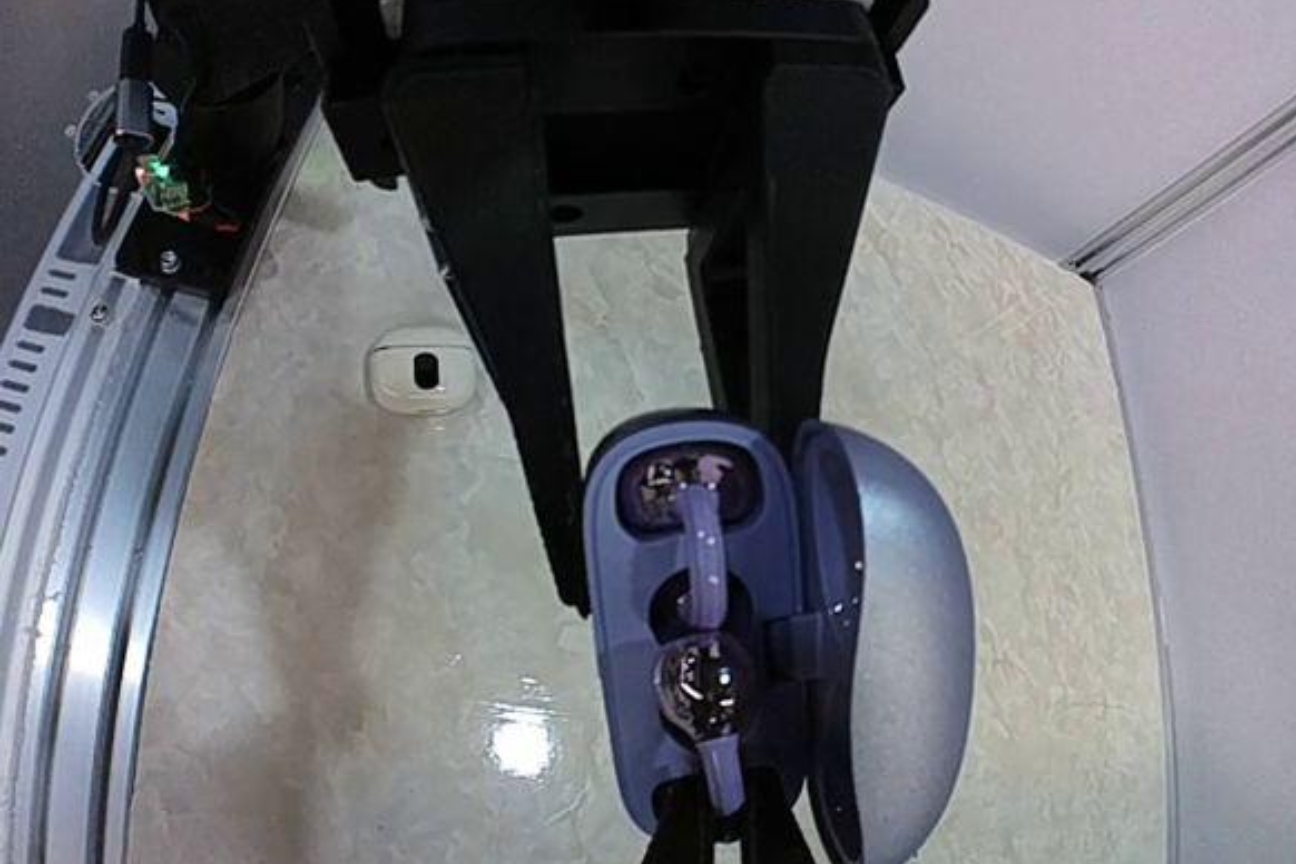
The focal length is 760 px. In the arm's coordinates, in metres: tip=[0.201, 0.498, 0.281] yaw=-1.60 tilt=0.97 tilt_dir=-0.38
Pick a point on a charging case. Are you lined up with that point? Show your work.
Charging case: at (849, 609)
Going straight down, the gripper lands at: (725, 806)
Gap right in the picture ≈ 0.001 m
Gap up in the picture ≈ 0.022 m
Picture right, in the arm's axes = (cos(yaw), sin(yaw)) = (cos(-1.60), sin(-1.60)) = (-0.029, -1.000)
Picture up, in the arm's axes = (-sin(yaw), cos(yaw)) = (1.000, -0.029)
Move = gap right * picture right + gap up * picture up = 0.001 * (-0.029, -1.000) + 0.022 * (1.000, -0.029) = (0.022, -0.002) m
Target = tip + move = (0.201, 0.498) + (0.022, -0.002) = (0.223, 0.496) m
Length of the move = sqrt(0.022^2 + (-0.002)^2) = 0.022 m
Lined up (within 0.02 m)? 0.022 >= 0.02, so no
